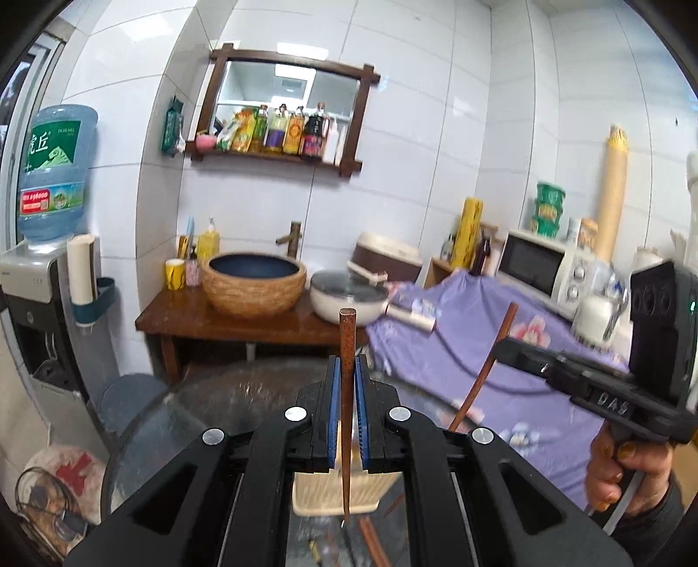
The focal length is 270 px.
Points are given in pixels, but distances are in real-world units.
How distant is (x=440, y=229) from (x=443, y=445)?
1418 mm

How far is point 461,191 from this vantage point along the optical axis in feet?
4.25

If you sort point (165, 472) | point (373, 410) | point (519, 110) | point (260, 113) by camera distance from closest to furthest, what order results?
point (165, 472) < point (373, 410) < point (260, 113) < point (519, 110)

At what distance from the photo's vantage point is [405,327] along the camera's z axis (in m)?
0.90

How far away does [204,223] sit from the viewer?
1.02 metres

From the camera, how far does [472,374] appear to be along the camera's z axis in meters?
0.80

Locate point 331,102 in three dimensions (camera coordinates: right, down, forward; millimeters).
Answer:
(-77, -849, 968)

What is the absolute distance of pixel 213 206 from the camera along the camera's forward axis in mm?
1004

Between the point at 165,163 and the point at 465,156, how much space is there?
1.42 meters

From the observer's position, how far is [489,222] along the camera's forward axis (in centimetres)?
120.9

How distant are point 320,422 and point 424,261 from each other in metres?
1.39

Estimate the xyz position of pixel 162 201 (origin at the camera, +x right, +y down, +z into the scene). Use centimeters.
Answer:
(-68.8, -33.9, 76.8)

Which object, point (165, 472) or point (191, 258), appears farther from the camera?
point (191, 258)

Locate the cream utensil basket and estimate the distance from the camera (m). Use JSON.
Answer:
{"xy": [336, 494], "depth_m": 0.277}

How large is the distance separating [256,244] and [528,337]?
1142 mm

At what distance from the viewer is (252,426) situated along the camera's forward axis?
17.39 inches

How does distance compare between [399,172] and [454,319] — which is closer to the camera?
[454,319]

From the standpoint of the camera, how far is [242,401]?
1.642 feet
